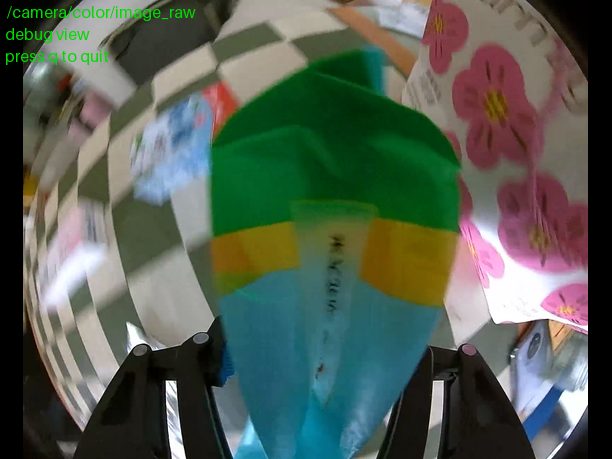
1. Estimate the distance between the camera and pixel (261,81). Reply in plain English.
The camera depth at pixel (261,81) is 5.6 inches.
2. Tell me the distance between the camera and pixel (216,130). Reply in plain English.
The image puts pixel (216,130) at a depth of 5.5 inches.
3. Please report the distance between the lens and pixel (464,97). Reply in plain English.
Relative to the camera, pixel (464,97) sits at a depth of 2.8 inches.
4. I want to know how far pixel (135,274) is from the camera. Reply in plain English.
Pixel (135,274) is at a depth of 5.4 inches.
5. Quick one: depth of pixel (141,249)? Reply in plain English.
As far as I can tell, pixel (141,249) is 5.4 inches from the camera.
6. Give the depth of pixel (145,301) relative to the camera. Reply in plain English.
The camera depth at pixel (145,301) is 5.3 inches.
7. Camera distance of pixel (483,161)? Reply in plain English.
In this image, the depth of pixel (483,161) is roughly 3.0 inches.
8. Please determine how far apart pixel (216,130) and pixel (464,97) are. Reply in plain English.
The actual distance between pixel (216,130) and pixel (464,97) is close to 6.5 inches.
